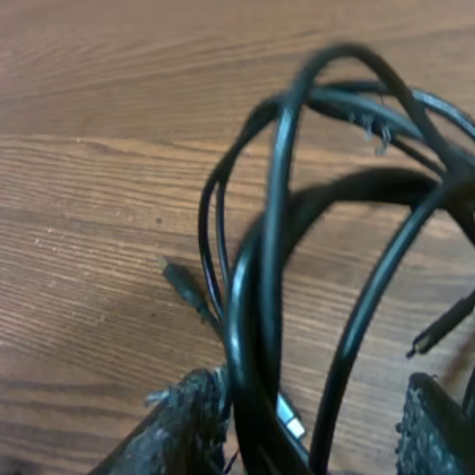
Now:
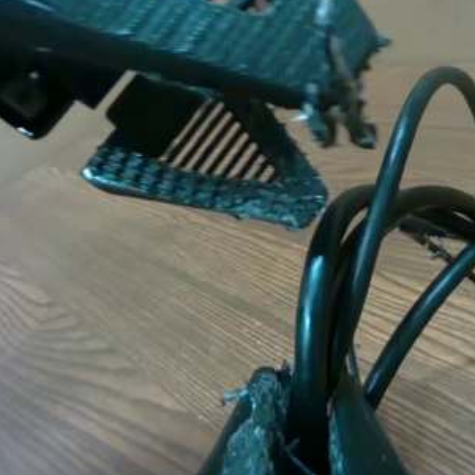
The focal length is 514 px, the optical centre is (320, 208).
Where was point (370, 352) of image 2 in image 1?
[171, 223]
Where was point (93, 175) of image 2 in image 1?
moved
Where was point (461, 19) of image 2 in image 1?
out of view
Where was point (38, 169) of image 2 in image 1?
out of view
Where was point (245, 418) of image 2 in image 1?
on the gripper
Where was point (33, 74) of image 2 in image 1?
out of view
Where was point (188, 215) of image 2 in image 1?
out of view
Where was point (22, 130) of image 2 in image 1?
moved
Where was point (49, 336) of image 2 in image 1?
out of view
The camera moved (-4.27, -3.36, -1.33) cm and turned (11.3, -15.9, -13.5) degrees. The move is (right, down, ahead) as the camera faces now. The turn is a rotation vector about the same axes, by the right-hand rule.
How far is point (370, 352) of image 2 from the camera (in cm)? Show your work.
In image 1: (171, 223)
Lens distortion: small
Corrected for the turn = (171, 223) rotated by (-11.3, 15.9, 13.5) degrees = (304, 305)
Parallax in x = 304 - 370 = -66 px
Pixels from centre = 304 - 320 = -16 px
Depth = (focal length * move right - pixels from centre * move ahead) / parallax = (514 * (-4.27) - (-16) * (-1.33)) / (-66) = (-2194.78 - 21.28) / (-66) = -2216.06 / (-66) = 33.6 cm
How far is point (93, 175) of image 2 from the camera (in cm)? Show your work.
In image 1: it moved, so can't triangulate
Estimated depth ≈ 16.2 cm
